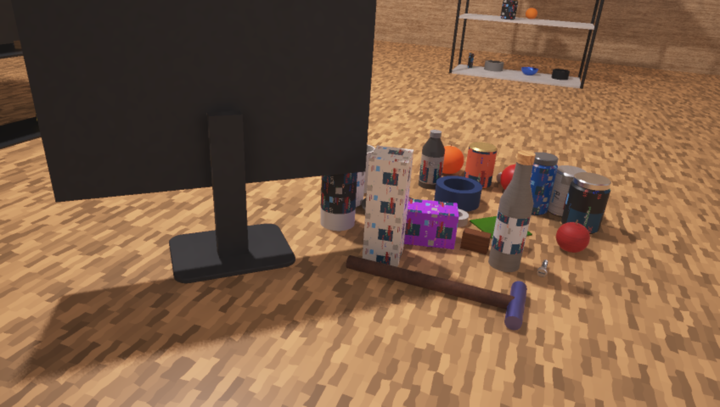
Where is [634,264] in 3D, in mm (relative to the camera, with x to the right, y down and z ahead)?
(559, 123, 1017)

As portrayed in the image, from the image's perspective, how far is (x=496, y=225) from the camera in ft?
3.119

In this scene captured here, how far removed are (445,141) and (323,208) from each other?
30.31 inches

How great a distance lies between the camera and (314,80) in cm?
88.9

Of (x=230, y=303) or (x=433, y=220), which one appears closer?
(x=230, y=303)

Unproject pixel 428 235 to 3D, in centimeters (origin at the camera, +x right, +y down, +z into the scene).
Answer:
(14.0, 6.5, 102.3)

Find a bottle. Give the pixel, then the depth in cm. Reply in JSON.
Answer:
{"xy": [513, 217], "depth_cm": 91.4}

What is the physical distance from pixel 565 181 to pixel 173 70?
0.873 m

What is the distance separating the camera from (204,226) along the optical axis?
3.472 ft

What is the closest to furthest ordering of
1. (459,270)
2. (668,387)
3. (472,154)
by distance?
1. (668,387)
2. (459,270)
3. (472,154)

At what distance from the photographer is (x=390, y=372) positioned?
2.304ft

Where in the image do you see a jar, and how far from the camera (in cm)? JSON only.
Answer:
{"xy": [542, 181], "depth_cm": 116.0}

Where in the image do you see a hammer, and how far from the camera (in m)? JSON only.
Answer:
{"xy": [451, 287], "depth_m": 0.867}

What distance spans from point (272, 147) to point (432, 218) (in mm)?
345

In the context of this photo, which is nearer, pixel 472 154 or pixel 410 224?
pixel 410 224

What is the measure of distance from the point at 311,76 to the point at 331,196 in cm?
26.5

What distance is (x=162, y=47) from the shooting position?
0.773 metres

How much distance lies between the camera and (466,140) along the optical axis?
5.673ft

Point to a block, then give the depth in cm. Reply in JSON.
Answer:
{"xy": [475, 241], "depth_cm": 101.6}

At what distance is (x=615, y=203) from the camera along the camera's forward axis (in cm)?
130.0

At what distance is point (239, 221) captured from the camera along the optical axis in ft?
3.005
